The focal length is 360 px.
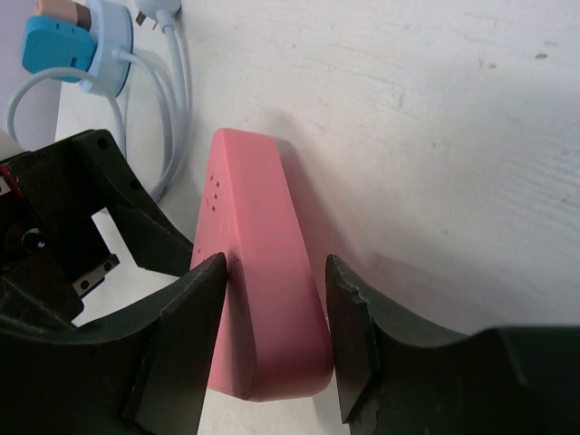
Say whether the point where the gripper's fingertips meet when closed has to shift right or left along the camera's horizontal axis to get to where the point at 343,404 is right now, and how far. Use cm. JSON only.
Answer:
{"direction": "right", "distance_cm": 2.2}

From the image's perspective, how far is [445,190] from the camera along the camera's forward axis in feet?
0.473

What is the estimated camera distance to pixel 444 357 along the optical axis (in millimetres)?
42

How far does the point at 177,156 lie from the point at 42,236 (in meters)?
0.114

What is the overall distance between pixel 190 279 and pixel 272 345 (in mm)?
38

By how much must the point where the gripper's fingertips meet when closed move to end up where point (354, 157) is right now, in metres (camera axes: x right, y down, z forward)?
(0.038, -0.049, 0.026)

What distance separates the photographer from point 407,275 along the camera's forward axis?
156 millimetres

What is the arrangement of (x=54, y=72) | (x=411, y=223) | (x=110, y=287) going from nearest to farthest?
(x=411, y=223)
(x=54, y=72)
(x=110, y=287)

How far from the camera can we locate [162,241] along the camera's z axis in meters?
0.229

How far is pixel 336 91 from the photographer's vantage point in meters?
0.182

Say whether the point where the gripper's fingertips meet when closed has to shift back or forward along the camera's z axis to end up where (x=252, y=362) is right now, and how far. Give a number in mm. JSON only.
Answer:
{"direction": "back", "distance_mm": 26}

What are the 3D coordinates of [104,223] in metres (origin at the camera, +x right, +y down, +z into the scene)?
(-0.228, 0.001, 0.433)

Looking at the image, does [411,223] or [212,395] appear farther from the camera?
[212,395]

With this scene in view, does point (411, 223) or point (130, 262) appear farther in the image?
point (130, 262)

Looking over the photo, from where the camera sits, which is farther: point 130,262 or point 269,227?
point 130,262

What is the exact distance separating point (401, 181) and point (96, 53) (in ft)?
1.172

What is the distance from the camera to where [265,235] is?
0.152m

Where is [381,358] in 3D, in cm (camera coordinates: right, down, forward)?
(1.6, 2.3, 6.0)

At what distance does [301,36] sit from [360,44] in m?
0.043

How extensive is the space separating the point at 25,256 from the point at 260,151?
155mm

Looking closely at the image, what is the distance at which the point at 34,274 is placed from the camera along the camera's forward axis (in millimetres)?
203

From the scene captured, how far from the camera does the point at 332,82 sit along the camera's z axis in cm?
18.4

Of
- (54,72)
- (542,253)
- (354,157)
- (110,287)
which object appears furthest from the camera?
(110,287)

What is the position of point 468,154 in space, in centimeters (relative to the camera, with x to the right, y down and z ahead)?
(6.9, -2.7, 13.8)

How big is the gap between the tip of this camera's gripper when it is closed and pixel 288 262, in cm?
0.6

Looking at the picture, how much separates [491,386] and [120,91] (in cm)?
44.6

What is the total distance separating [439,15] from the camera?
0.145 metres
